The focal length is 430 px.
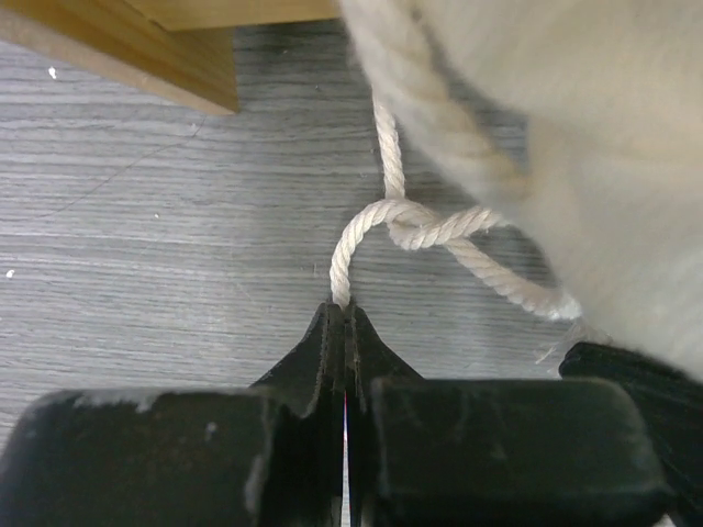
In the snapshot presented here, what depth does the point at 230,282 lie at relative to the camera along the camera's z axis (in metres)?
0.152

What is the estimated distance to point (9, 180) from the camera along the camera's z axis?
0.147 m

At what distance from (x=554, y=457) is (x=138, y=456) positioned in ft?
0.098

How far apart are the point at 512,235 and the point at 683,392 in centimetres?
6.8

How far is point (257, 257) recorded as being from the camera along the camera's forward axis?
15.0 centimetres

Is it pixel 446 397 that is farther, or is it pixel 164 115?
pixel 164 115

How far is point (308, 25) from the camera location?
0.438 feet

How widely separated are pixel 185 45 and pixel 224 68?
0.026 meters

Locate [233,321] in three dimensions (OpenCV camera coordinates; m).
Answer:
(-0.043, 0.020, 0.155)

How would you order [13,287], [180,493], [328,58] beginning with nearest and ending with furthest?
[180,493] < [328,58] < [13,287]

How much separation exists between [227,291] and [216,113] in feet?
0.196

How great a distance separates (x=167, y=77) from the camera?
0.309 ft

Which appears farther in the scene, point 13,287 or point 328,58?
point 13,287

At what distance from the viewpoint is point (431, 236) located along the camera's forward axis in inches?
5.15

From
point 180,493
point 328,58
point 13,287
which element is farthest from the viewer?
point 13,287

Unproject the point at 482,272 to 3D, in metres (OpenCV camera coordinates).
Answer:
(0.042, 0.002, 0.139)

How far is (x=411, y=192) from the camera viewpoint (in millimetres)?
143

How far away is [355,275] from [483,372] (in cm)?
5.8

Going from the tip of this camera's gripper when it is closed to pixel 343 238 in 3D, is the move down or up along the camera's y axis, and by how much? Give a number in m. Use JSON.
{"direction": "up", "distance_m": 0.027}

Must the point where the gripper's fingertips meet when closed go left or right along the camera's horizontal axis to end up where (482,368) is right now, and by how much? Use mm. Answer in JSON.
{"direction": "right", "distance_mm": 50}

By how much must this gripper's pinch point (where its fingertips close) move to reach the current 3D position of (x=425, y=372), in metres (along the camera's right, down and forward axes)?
(0.030, 0.020, 0.007)

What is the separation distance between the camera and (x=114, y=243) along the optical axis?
0.151 metres

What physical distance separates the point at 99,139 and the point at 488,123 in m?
0.128

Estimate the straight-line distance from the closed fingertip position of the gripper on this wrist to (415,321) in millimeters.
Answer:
26

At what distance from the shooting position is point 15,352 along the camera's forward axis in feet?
0.528

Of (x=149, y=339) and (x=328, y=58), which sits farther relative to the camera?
(x=149, y=339)

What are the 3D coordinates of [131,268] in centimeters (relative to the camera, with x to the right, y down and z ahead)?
(-7.9, 0.1, 15.2)
